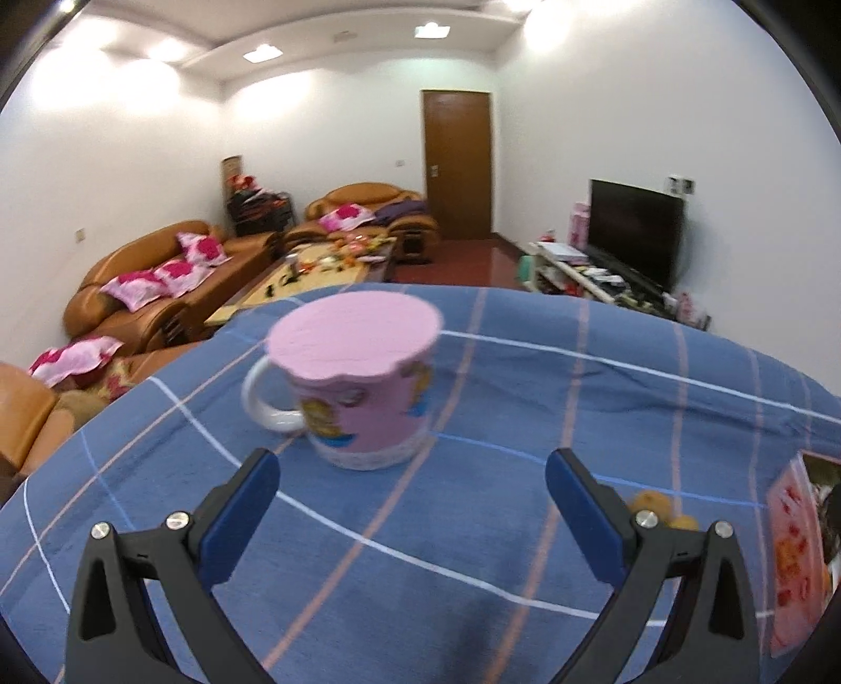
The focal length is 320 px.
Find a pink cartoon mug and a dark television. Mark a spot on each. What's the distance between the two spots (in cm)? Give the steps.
Pink cartoon mug: pixel (355, 354), depth ≈ 15.6 cm
Dark television: pixel (635, 224), depth ≈ 123.3 cm
Gap in the image plane ≈ 135.1 cm
Depth gap = 123.3 - 15.6 = 107.7 cm
Straight-line distance = √(gap in the image plane² + depth gap²) = √(135.1² + 107.7²) = 172.8 cm
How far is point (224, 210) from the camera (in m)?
3.38
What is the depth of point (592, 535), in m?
0.07
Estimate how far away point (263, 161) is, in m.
3.29
